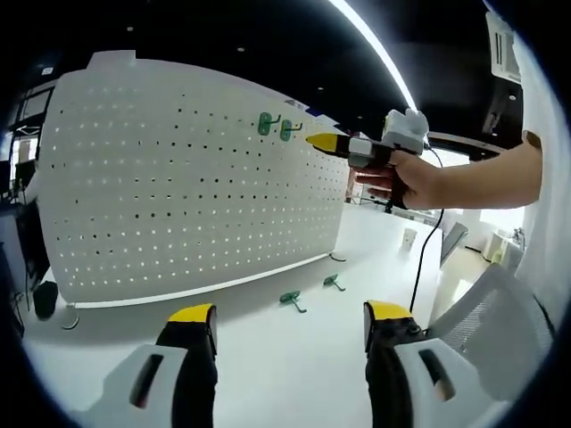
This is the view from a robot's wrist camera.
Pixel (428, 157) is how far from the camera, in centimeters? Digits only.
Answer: 401.0
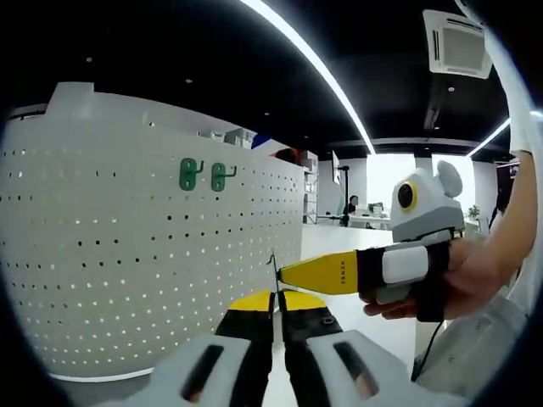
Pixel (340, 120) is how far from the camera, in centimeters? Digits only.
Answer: 349.4
